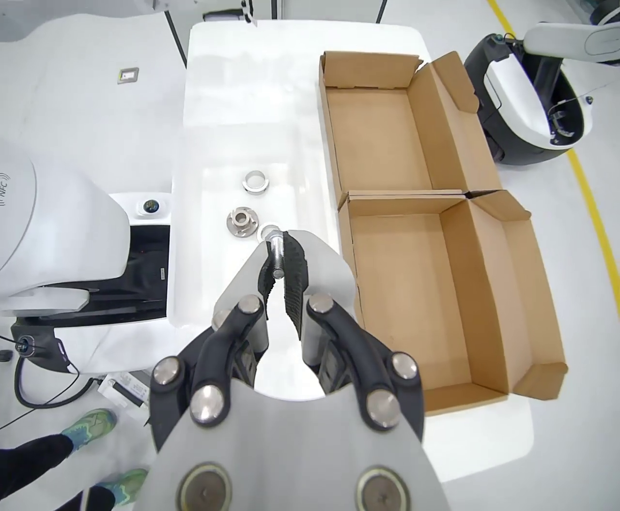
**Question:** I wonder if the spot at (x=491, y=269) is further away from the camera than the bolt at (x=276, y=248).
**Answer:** Yes.

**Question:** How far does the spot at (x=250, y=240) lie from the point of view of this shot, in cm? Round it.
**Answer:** 41 cm or so.

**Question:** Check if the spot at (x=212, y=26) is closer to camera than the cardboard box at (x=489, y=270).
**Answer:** No.

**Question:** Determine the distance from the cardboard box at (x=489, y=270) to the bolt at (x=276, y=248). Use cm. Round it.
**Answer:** I'd say 40 cm.

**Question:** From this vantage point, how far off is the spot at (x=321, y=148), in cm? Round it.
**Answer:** Maybe 47 cm.

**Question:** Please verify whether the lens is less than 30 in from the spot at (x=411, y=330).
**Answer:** Yes.

